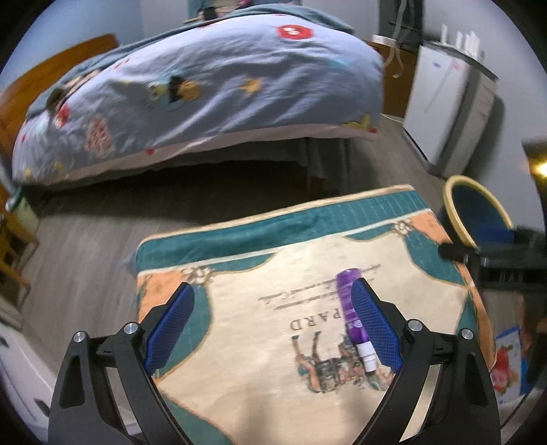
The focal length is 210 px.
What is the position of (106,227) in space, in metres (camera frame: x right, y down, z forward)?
(-0.646, 0.004, 0.622)

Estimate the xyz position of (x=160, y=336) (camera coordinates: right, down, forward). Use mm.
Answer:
(-47, 46, 70)

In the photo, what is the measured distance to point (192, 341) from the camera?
215 mm

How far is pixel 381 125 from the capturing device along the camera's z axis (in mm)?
1028

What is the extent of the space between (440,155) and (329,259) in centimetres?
84.1

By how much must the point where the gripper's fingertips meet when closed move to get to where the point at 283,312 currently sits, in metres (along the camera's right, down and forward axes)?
(0.012, 0.069, 0.110)

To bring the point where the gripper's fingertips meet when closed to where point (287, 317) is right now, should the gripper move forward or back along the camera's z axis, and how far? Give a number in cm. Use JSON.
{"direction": "forward", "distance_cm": 10.6}

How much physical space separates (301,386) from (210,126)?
0.50 m

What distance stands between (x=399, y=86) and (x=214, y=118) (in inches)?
48.87

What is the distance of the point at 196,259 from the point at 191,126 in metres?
0.33

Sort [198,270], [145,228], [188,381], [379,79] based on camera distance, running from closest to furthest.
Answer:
[188,381] → [198,270] → [379,79] → [145,228]

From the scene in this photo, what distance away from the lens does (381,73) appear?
320 mm

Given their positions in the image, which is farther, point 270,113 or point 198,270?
point 270,113

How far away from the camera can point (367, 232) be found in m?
0.30

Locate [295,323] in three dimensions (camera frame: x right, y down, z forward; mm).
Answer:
(25, 115, 231)

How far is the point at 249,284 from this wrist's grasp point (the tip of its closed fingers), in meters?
0.14

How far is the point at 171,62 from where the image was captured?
13.87 inches

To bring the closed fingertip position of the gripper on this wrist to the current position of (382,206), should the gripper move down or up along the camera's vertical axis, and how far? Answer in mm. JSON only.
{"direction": "up", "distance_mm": 69}

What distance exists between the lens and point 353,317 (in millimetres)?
210

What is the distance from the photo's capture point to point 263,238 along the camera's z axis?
0.30m

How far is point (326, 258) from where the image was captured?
281mm

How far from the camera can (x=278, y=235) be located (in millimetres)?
300

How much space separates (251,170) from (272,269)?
1.821ft

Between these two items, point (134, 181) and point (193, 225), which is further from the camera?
point (134, 181)

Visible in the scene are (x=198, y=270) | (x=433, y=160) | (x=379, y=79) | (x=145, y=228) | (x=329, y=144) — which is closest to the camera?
(x=198, y=270)

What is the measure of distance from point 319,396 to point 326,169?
1.644 feet

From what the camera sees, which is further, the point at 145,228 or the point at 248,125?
the point at 145,228
